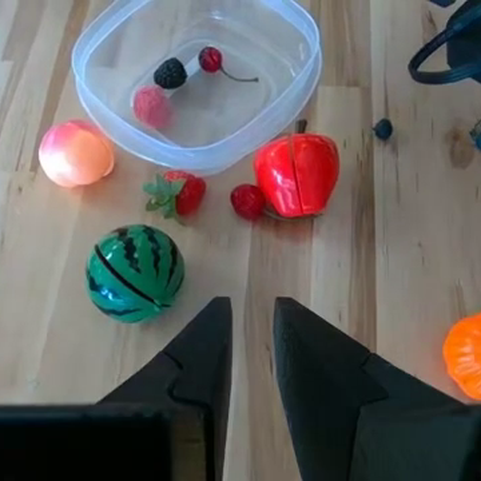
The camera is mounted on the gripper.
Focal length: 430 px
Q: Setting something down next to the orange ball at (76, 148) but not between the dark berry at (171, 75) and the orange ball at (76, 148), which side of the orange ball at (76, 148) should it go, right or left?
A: left
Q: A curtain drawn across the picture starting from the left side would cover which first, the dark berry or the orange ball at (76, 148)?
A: the orange ball
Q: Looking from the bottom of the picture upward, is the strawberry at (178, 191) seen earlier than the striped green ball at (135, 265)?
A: no
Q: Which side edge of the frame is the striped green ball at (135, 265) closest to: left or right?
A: left
